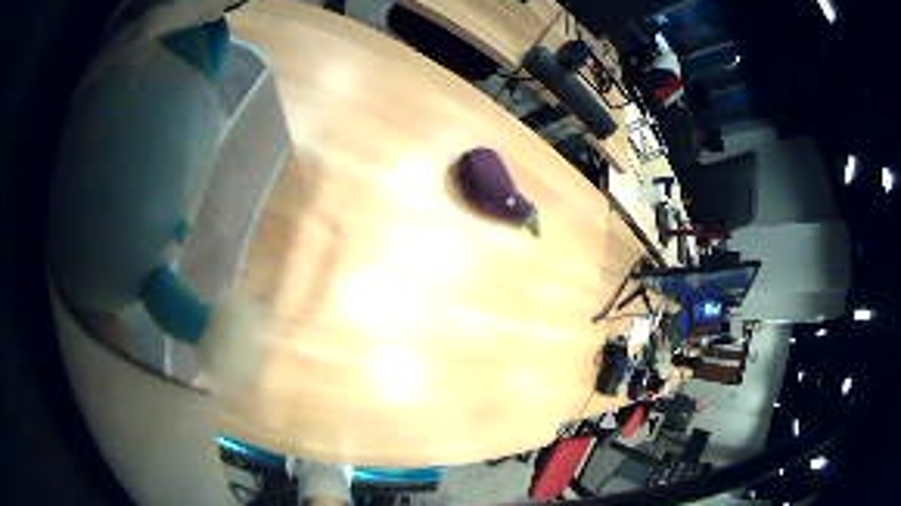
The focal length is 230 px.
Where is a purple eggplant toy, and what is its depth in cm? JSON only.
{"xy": [486, 184], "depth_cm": 35.3}
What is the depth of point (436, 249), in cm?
37.1
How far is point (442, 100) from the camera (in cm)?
39.6
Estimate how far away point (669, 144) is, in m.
2.01
